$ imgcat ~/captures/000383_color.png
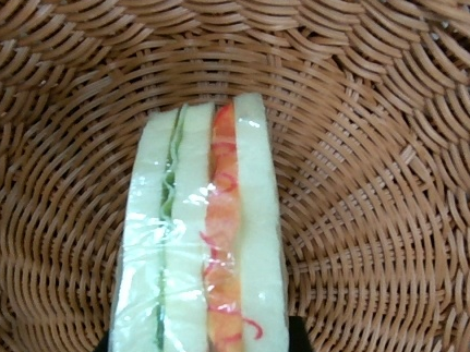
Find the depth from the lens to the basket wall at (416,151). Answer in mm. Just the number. 181
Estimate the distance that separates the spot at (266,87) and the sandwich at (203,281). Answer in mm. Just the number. 91
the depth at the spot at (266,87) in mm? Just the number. 178
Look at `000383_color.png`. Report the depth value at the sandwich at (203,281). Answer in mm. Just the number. 120
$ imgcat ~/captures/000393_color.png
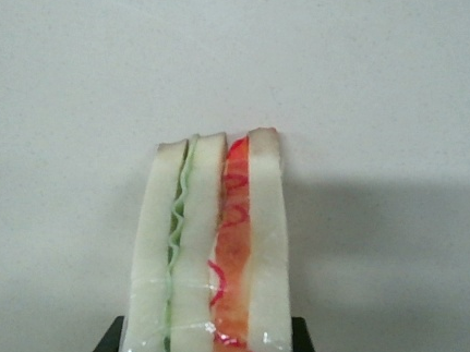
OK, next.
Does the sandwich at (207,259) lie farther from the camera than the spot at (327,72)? No
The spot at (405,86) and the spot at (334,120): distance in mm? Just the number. 29
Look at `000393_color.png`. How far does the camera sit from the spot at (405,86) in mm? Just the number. 161
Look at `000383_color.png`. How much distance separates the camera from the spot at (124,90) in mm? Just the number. 180
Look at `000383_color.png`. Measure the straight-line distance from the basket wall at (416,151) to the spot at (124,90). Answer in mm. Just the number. 126
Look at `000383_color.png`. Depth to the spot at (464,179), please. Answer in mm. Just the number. 173
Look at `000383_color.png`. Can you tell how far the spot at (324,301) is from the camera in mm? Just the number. 202
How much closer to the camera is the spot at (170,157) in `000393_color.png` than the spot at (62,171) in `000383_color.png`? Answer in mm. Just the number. 31
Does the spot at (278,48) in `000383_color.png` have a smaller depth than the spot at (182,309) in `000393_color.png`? No
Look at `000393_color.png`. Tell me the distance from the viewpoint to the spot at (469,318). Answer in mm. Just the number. 173
